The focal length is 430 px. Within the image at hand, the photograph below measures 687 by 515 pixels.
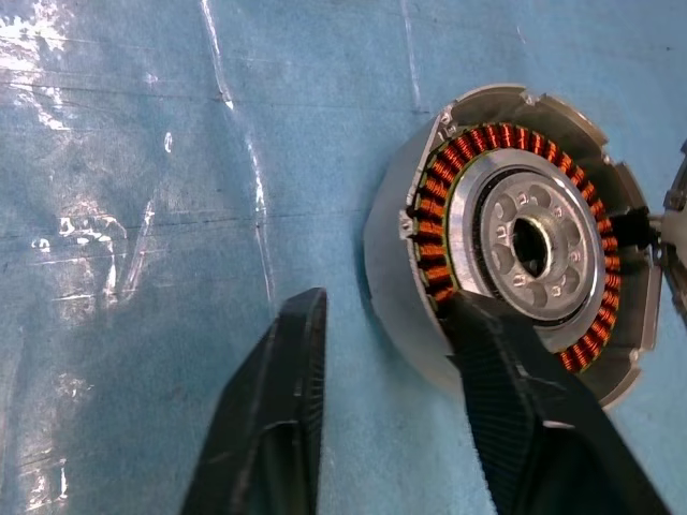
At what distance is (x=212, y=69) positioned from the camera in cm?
12.3

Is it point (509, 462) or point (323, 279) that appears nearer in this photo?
point (509, 462)

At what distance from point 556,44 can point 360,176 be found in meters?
0.14

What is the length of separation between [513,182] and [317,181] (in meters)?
0.06

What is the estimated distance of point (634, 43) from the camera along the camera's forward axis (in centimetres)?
23.1

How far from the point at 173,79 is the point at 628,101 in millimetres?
220

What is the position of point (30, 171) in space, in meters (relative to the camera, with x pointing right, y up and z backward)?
(-0.072, 0.020, -0.098)

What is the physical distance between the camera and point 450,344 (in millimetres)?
95

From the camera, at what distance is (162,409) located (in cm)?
10.0

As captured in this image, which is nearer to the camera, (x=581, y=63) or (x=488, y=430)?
(x=488, y=430)

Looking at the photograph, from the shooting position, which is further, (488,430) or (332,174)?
(332,174)

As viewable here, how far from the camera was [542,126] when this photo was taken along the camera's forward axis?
0.438ft

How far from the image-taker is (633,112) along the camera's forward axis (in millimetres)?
217

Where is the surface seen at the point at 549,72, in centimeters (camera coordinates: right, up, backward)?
(9.5, 8.4, -19.3)

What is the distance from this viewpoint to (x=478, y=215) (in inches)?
4.39

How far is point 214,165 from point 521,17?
0.16 metres

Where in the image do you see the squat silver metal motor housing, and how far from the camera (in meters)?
(505, 240), 0.113 meters

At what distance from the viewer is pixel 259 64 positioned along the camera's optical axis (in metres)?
0.13
